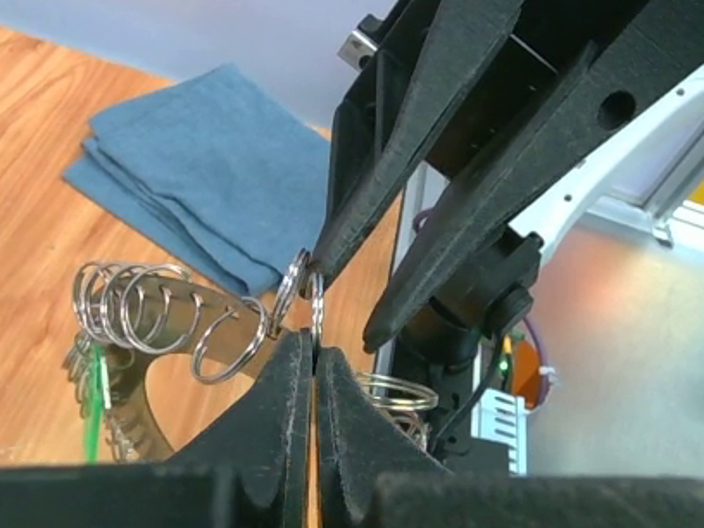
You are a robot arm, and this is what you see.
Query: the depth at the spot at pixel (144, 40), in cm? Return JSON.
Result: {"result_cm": 76.6}
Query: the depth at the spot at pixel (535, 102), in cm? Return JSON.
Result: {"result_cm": 17.6}
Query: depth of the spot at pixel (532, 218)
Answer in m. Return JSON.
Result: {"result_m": 0.465}
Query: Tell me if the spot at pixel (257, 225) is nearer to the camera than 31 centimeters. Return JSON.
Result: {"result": false}
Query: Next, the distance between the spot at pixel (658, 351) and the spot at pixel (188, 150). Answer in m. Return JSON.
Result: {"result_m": 0.488}
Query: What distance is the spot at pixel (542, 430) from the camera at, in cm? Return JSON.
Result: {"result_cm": 56.0}
